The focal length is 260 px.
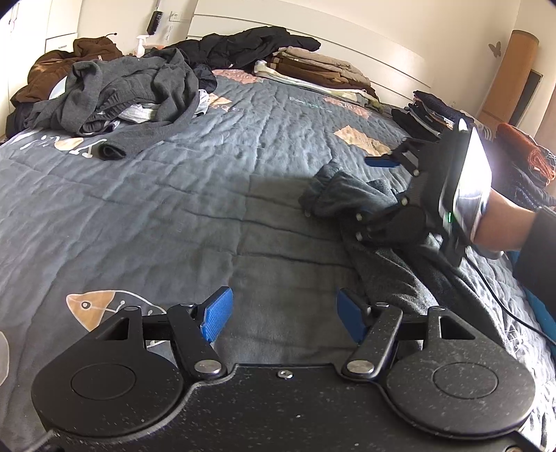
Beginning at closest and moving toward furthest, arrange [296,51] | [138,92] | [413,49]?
[138,92] < [296,51] < [413,49]

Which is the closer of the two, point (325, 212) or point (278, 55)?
point (325, 212)

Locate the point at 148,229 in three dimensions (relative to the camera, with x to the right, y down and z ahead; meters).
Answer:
(-0.158, -0.001, 0.271)

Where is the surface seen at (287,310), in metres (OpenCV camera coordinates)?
(0.002, 0.079, 0.251)

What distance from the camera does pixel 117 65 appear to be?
0.399 m

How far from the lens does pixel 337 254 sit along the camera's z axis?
0.335 metres

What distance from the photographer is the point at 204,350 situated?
0.067 m

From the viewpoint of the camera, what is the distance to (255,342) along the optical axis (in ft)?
0.714

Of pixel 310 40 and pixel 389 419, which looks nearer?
pixel 389 419

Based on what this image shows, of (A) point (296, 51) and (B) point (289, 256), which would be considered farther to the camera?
(A) point (296, 51)

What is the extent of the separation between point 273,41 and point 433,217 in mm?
1220

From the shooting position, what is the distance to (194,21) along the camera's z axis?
118.1 centimetres

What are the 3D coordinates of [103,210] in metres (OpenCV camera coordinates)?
(-0.224, -0.025, 0.265)

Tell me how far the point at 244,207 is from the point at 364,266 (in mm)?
175

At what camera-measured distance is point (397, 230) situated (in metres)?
0.258

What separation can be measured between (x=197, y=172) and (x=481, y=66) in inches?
87.66

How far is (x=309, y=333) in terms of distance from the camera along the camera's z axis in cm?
23.7

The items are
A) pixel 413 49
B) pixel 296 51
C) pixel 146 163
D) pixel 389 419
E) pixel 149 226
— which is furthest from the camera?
pixel 413 49

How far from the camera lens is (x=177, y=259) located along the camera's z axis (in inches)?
10.10

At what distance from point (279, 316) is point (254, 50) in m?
1.230

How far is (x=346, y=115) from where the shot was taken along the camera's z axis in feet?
3.131

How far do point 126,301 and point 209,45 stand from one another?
1.330 m

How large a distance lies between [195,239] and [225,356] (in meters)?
0.138
